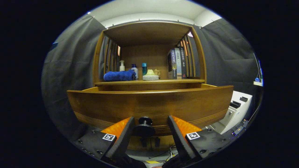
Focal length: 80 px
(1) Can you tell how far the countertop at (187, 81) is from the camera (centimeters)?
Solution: about 31.4 centimeters
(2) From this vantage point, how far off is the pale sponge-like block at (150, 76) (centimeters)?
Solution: about 35.4 centimeters
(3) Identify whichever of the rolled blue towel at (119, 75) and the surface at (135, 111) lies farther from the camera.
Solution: the rolled blue towel at (119, 75)
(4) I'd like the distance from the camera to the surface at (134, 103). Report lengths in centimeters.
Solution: about 14.0 centimeters
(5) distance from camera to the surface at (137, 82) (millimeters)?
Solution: about 324 millimeters
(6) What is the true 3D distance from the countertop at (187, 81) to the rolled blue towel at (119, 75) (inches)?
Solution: about 13.8 inches
